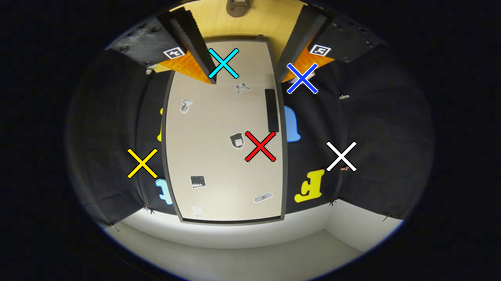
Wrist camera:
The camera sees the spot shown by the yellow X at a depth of 33.0 inches.
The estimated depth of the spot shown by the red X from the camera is 14.4 inches.
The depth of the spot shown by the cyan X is 14.6 inches.
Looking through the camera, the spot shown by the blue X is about 22.1 inches away.
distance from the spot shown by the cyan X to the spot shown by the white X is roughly 43.1 inches
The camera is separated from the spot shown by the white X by 33.1 inches.
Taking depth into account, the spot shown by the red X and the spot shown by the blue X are 19.1 inches apart.
